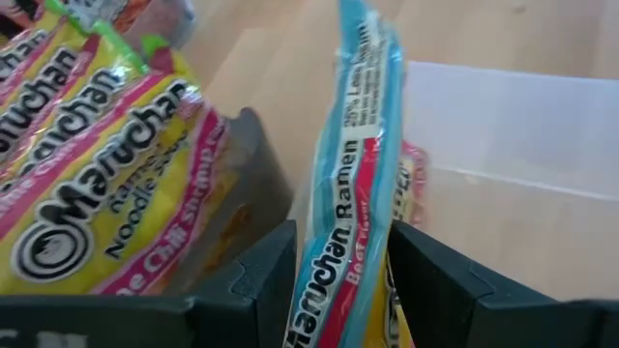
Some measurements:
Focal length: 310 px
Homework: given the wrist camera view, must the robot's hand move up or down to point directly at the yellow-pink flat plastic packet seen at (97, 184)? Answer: up
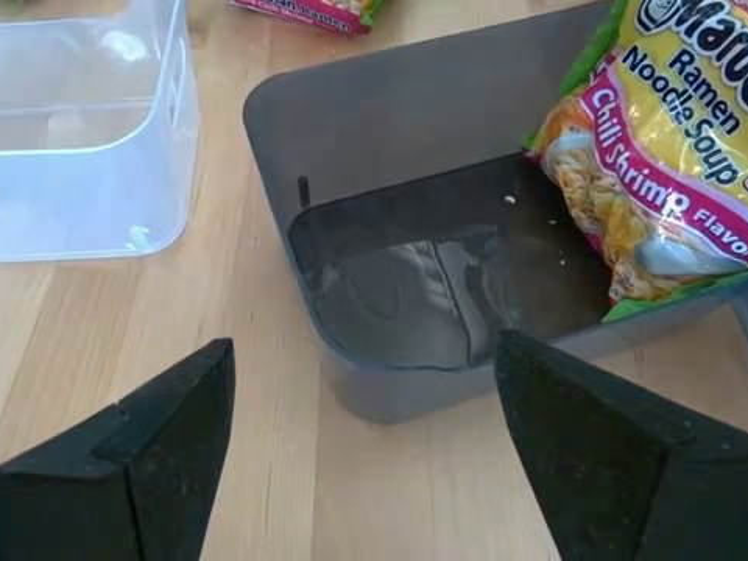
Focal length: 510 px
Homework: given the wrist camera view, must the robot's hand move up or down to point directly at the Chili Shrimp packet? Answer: up
